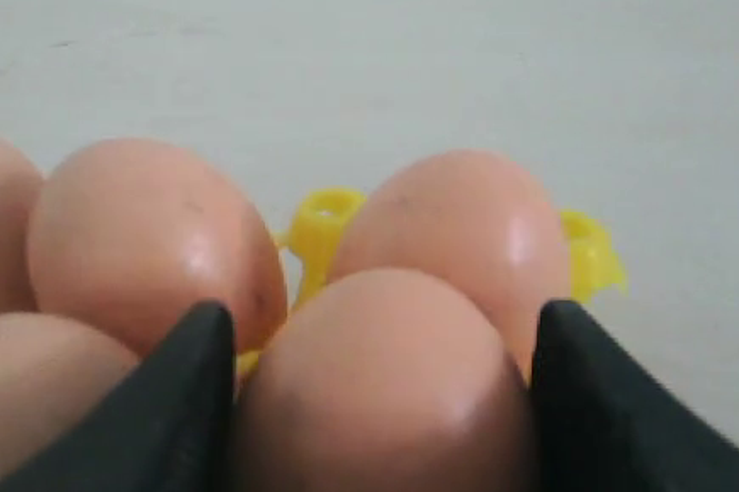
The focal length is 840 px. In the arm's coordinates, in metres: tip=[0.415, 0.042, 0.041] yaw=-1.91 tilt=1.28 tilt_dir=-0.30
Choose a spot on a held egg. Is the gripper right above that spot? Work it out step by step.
Held egg: pixel (381, 448)
Where the gripper would land: (387, 364)
Offset right in the picture ≈ 0.002 m
Offset up in the picture ≈ -0.023 m
Picture right, in the arm's axes = (cos(yaw), sin(yaw)) = (cos(-1.91), sin(-1.91)) = (-0.333, -0.943)
Picture up, in the arm's axes = (-sin(yaw), cos(yaw)) = (0.943, -0.333)
Move = offset right × picture right + offset up × picture up = 0.002 × (-0.333, -0.943) + (-0.023) × (0.943, -0.333) = (-0.022, 0.006) m
New position = tip + move = (0.415, 0.042) + (-0.022, 0.006) = (0.393, 0.048) m
Length of the move = √((-0.022)² + 0.006²) = 0.023 m
Lined up (within 0.02 m)? 0.023 ≥ 0.02, so no
